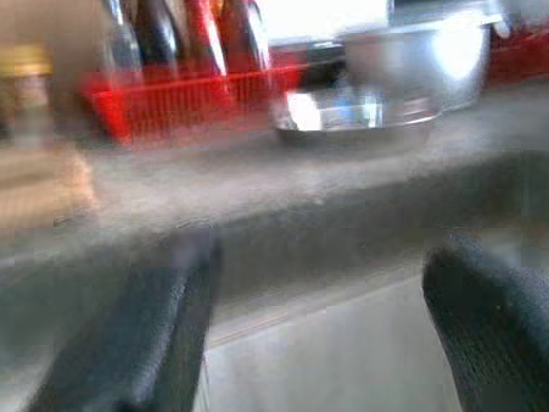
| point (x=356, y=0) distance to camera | 38 inches |
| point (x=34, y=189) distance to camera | 17 inches |
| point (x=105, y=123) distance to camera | 25 inches |
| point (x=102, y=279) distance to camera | 12 inches |
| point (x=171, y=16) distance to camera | 27 inches |
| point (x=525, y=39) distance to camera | 31 inches |
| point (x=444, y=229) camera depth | 17 inches |
